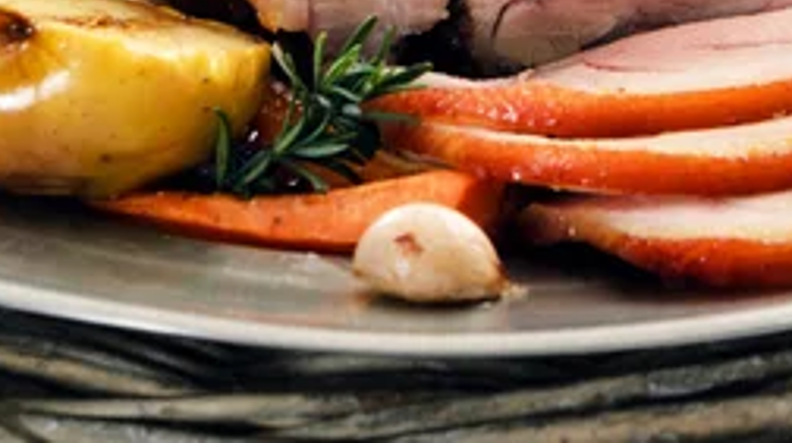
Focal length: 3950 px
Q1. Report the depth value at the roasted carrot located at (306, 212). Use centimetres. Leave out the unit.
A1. 82.8

